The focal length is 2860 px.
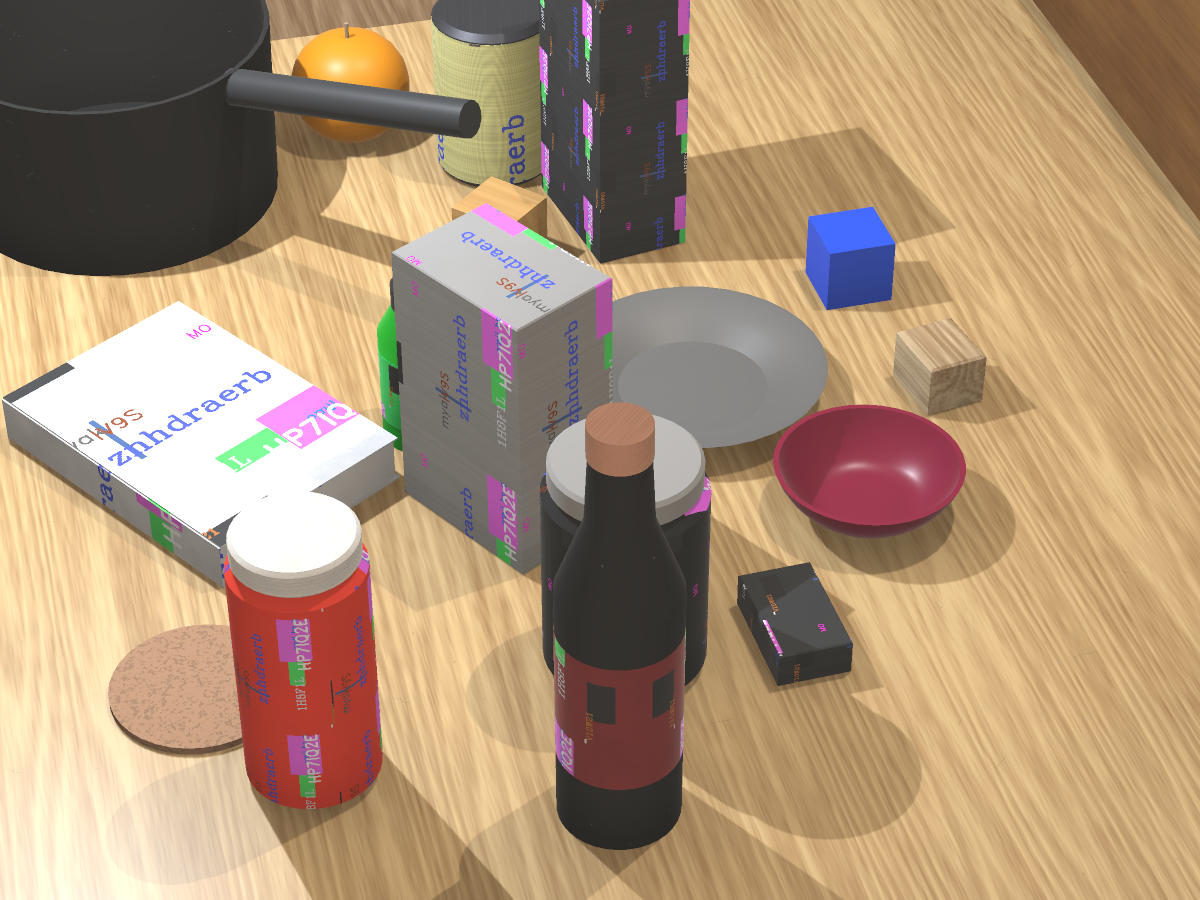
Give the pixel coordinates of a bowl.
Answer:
(869, 469)

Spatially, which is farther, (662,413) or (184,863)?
(662,413)

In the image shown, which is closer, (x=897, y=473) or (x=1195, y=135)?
(x=897, y=473)

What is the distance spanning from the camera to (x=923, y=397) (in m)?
1.598

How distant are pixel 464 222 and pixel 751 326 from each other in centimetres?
24.1

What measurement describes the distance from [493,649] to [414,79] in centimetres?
55.8

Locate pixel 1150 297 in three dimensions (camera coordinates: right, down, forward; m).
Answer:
(0.326, -0.090, 1.689)

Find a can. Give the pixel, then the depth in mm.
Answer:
(495,76), 1726 mm

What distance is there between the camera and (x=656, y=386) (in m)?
1.615

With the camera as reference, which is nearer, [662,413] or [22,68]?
[662,413]

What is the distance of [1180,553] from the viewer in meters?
1.508

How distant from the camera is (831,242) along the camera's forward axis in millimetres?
1663

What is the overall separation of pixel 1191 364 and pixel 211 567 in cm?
57.3

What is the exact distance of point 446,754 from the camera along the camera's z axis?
1.392 metres

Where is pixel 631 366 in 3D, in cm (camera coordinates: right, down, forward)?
(1.8, -4.8, 163.0)

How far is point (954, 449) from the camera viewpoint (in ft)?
5.018

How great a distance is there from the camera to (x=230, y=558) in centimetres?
128.4

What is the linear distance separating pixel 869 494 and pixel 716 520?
0.085 m

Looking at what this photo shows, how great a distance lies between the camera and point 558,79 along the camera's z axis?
170.1 centimetres
